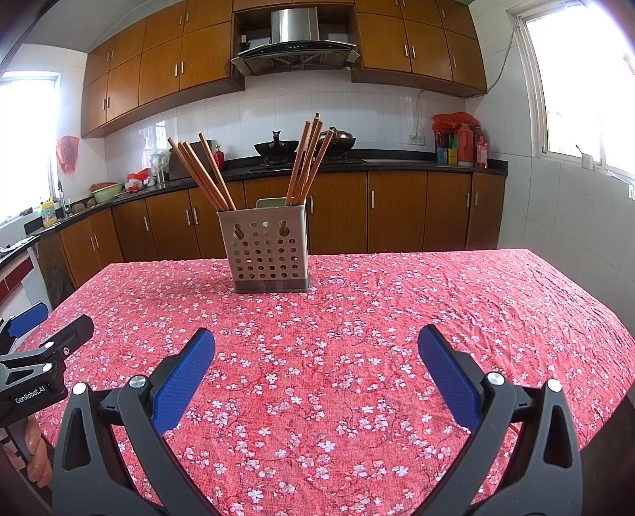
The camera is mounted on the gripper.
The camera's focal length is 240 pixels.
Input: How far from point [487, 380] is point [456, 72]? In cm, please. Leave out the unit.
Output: 220.2
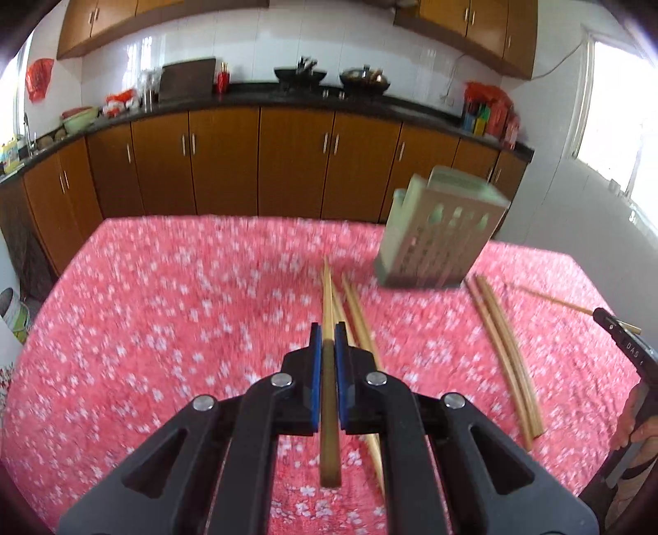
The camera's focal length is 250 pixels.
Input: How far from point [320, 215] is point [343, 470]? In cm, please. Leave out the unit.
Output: 145.9
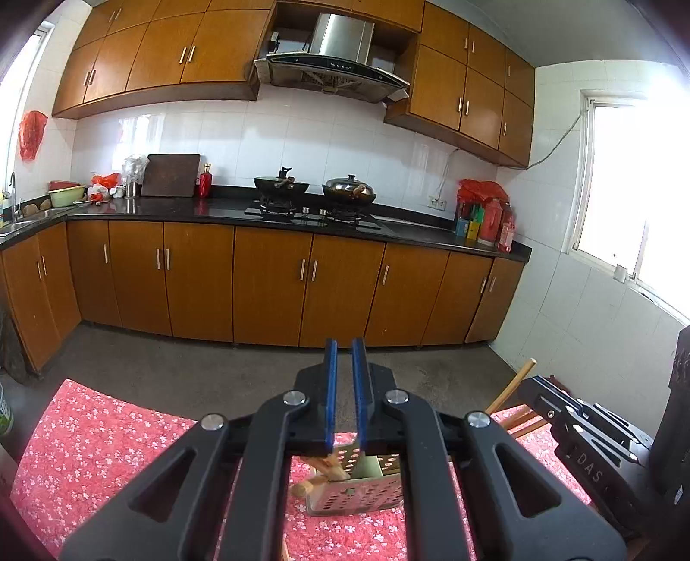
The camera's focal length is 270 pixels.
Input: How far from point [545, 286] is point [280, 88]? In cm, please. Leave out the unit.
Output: 225.7
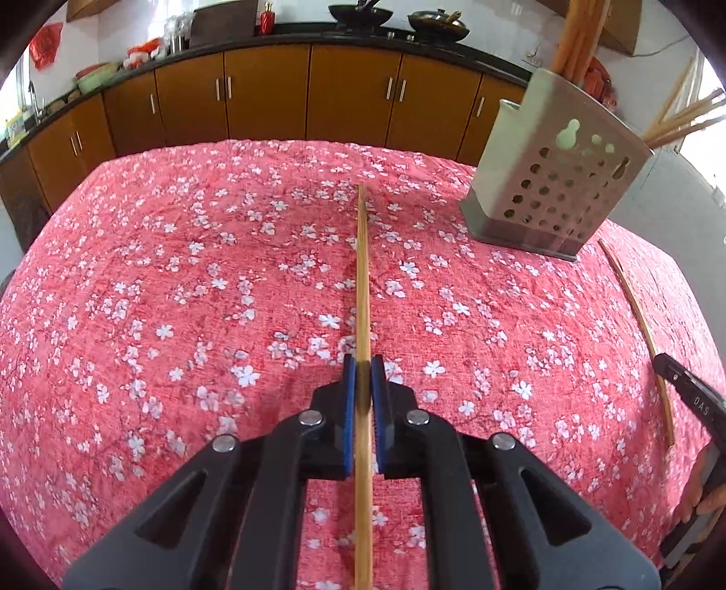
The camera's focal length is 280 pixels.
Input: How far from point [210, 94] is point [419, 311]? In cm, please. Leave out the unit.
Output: 137.1
